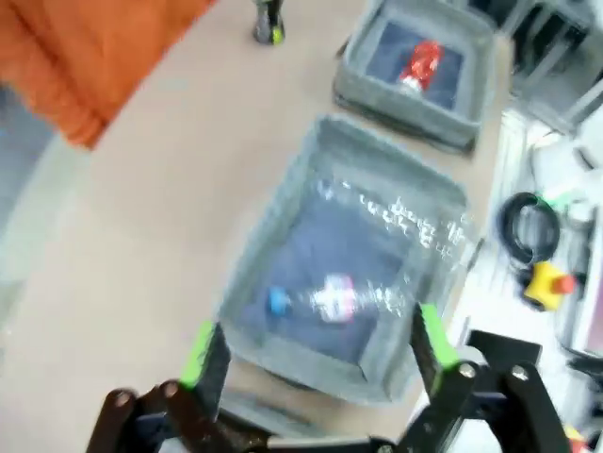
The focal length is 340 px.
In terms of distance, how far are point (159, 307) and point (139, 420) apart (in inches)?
13.97

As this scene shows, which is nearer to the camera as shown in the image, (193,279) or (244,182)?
(193,279)

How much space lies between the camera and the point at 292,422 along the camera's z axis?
352mm

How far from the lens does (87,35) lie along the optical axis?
1.277 ft

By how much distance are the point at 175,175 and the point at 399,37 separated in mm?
464

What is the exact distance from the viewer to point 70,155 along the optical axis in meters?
1.427

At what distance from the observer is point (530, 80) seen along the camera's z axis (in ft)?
4.661

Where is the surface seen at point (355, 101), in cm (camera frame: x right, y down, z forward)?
(7.9, -19.1, 47.5)

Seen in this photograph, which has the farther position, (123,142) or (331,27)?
(331,27)

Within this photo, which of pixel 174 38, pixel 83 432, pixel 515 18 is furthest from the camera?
pixel 515 18

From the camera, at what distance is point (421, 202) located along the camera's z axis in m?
0.442

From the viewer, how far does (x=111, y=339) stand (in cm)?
39.3

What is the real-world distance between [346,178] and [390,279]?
0.477ft

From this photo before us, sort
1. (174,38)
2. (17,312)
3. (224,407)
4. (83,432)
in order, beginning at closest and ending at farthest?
(224,407) → (83,432) → (17,312) → (174,38)

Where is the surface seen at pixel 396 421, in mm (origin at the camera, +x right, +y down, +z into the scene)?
(124, 250, 392)

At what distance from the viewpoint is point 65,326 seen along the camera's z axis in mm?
389

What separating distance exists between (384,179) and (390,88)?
0.124 metres

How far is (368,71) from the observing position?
51.7 cm

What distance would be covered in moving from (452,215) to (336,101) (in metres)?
0.245

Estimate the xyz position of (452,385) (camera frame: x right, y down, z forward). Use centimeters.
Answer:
(4.4, 4.5, 8.6)

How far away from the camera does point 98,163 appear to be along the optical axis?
458 millimetres

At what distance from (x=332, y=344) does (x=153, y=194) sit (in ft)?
1.036

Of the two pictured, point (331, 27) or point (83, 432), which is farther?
point (331, 27)
